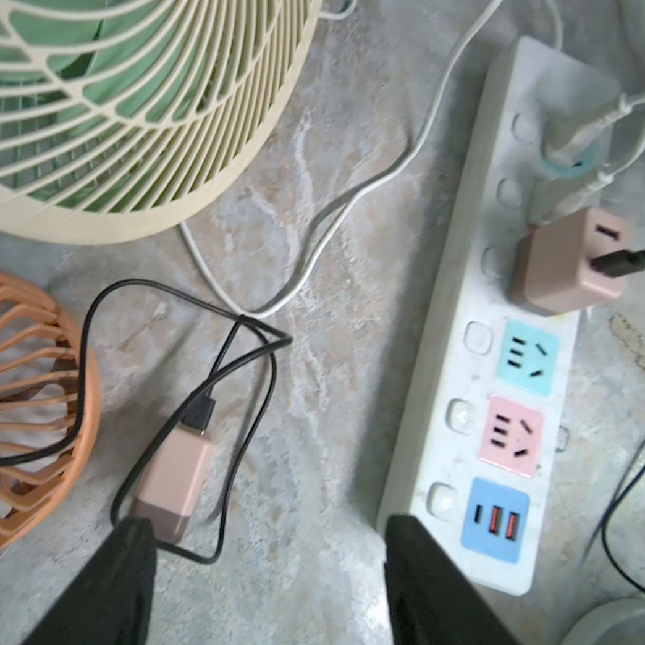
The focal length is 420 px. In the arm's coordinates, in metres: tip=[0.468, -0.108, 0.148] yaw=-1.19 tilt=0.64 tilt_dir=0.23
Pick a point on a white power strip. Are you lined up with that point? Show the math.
White power strip: pixel (476, 445)
Going straight down, the gripper lands at: (242, 442)
Error right in the image ≈ 0.121 m
Error up in the image ≈ 0.000 m
Image right, in the arm's axes = (cos(yaw), sin(yaw)) = (cos(-1.19), sin(-1.19)) = (0.372, -0.928)
Image up, in the arm's axes = (-sin(yaw), cos(yaw)) = (0.928, 0.372)
Move = error right * image right + error up * image up = 0.121 * (0.372, -0.928) + 0.000 * (0.928, 0.372) = (0.045, -0.112) m
Goal = tip + move = (0.468, -0.108) + (0.045, -0.112) = (0.513, -0.220) m
Distance to move = sqrt(0.045^2 + (-0.112)^2) = 0.121 m
Lined up (within 0.02 m)? 0.121 >= 0.02, so no
